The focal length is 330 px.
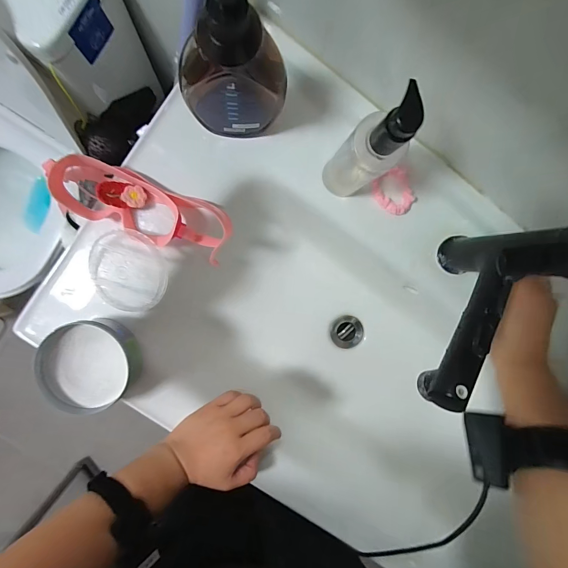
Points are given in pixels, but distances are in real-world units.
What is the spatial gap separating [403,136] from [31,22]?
570 millimetres

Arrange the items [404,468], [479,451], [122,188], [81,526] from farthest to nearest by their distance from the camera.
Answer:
[404,468], [122,188], [479,451], [81,526]

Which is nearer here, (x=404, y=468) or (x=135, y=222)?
(x=135, y=222)

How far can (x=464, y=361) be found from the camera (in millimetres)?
292

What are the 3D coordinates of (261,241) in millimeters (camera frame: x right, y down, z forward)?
(-39, -69, 548)

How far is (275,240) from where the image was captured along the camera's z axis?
21.83 inches

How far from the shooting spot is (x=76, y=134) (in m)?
0.678

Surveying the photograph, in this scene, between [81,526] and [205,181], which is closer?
[81,526]

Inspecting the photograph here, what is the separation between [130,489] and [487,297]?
40.5 centimetres

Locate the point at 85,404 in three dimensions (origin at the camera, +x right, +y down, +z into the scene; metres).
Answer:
(-0.231, 0.141, 0.364)

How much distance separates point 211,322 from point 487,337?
39.9 cm

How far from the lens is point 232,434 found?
378 millimetres

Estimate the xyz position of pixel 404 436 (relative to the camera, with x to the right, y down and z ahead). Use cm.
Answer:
(20.2, 26.1, 56.0)

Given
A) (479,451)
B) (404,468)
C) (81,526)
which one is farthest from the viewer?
(404,468)

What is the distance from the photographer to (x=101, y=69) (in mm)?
669

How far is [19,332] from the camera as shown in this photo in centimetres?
38.8

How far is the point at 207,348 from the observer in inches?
22.03

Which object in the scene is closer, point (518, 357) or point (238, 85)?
point (238, 85)

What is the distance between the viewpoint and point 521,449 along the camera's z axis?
0.330m

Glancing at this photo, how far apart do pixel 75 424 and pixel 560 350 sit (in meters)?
1.461

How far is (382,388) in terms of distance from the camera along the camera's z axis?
588mm

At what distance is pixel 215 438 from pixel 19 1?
0.655m

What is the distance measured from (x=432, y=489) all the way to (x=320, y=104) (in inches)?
23.03
